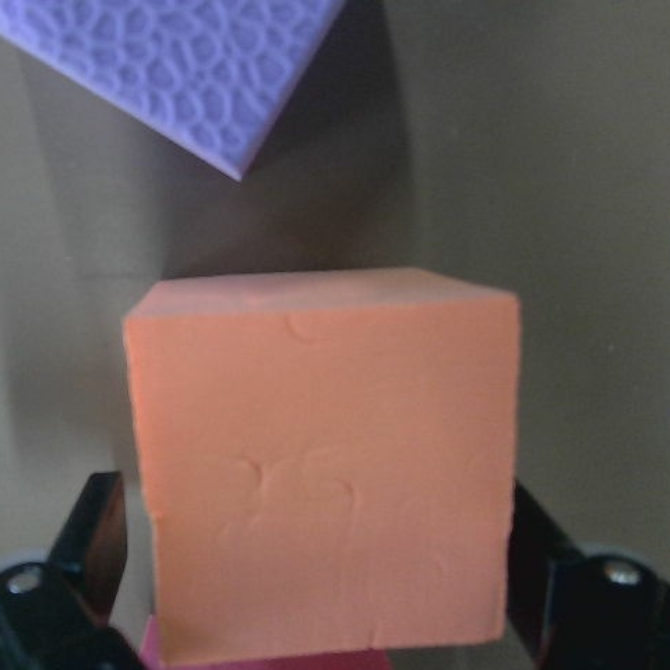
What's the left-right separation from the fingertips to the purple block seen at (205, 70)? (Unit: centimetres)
1.7cm to the left
